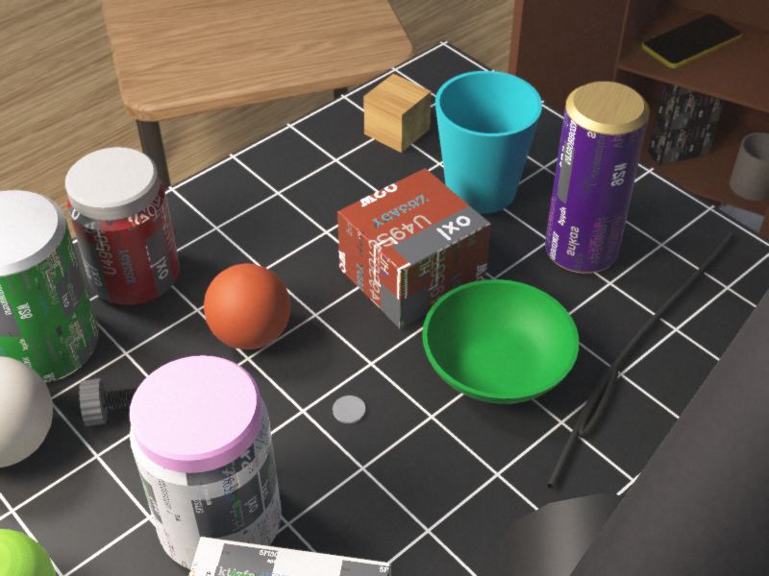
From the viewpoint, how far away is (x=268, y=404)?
0.697 meters

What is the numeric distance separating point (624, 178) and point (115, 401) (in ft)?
1.167

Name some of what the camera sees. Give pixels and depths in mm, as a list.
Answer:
- bowl [500, 341]: 728 mm
- block [397, 112]: 841 mm

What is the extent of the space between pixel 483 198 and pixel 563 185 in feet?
0.293

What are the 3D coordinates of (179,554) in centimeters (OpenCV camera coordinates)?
(-11.4, 14.8, 60.3)

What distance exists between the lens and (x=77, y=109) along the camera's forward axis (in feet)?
7.443

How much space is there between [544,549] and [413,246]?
10.94 inches

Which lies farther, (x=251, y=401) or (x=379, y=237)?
(x=379, y=237)

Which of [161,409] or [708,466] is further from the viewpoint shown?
[161,409]

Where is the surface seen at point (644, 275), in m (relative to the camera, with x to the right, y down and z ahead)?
(0.185, -0.009, 0.775)

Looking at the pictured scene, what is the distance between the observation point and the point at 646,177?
2.778 ft

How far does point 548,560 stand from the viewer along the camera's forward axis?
476 mm

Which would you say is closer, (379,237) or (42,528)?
(42,528)

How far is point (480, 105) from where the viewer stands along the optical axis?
0.816 metres

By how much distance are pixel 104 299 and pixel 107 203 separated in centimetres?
9.2

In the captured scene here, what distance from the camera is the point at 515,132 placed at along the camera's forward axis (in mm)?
752

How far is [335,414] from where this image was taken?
0.689 meters

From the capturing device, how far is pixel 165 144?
86.27 inches
